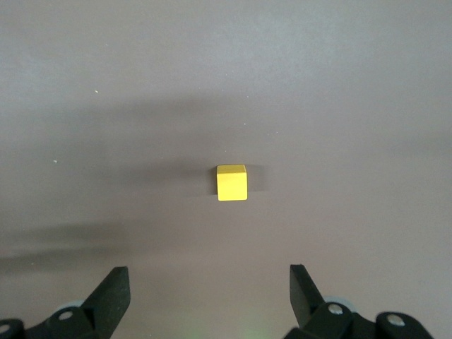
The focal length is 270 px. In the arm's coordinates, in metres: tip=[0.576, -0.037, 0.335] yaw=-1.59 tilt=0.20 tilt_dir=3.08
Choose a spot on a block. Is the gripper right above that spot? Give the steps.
Block: at (232, 182)
Where the gripper would land: (220, 145)
Error right in the image ≈ 0.020 m
Error up in the image ≈ -0.056 m
Image right, in the arm's axes = (cos(yaw), sin(yaw)) = (cos(-1.59), sin(-1.59)) = (-0.019, -1.000)
Image up, in the arm's axes = (-sin(yaw), cos(yaw)) = (1.000, -0.019)
Move = error right · image right + error up · image up = 0.020 · (-0.019, -1.000) + (-0.056) · (1.000, -0.019) = (-0.056, -0.019) m
Goal = tip + move = (0.576, -0.037) + (-0.056, -0.019) = (0.520, -0.056) m
Length of the move = √((-0.056)² + (-0.019)²) = 0.059 m
Lined up (within 0.02 m)? 0.059 ≥ 0.02, so no
